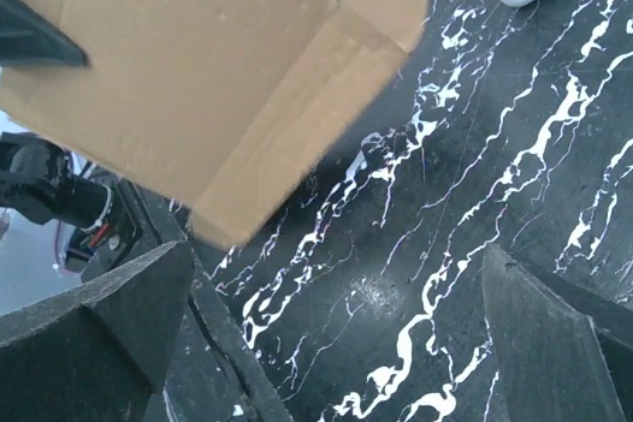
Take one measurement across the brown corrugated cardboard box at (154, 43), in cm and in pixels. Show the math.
Physical size ~ 24.8 cm
Edges: (27, 3), (361, 109)
Size in pixels = sqrt((361 - 27)**2 + (109 - 3)**2) = 350 px
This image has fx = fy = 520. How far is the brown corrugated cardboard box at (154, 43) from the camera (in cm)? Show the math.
Depth = focal length * physical size / size in pixels = 520 * 24.8 / 350 = 36.8 cm
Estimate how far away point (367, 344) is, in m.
0.385
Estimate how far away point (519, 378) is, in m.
0.117
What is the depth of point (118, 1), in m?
0.350
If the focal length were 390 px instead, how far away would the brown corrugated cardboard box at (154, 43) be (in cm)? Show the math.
Depth = focal length * physical size / size in pixels = 390 * 24.8 / 350 = 27.6 cm
